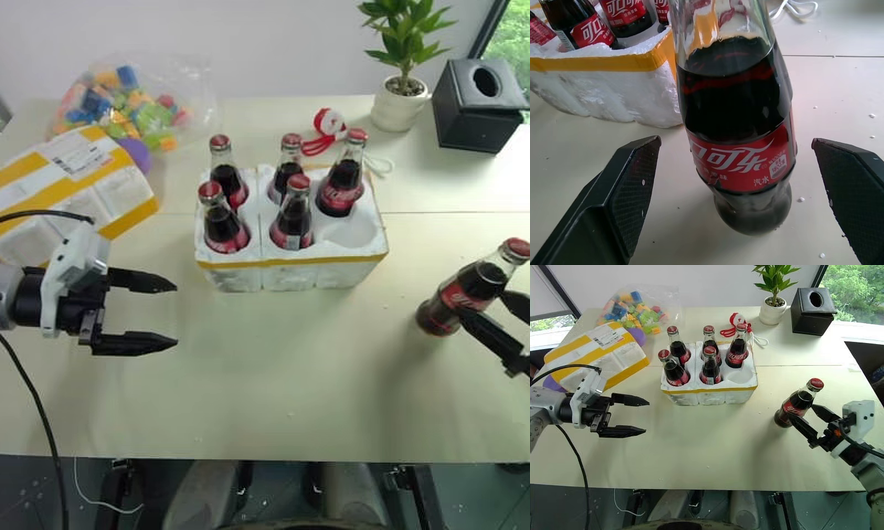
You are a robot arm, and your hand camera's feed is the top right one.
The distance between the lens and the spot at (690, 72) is 3.2 inches.
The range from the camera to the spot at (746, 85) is 3.0 inches.
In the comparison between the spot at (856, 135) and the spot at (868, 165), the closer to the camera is the spot at (868, 165).
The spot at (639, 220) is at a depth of 2.9 inches.
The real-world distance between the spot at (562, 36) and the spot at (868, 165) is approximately 10.7 inches.
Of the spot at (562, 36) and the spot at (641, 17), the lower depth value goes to the spot at (562, 36).
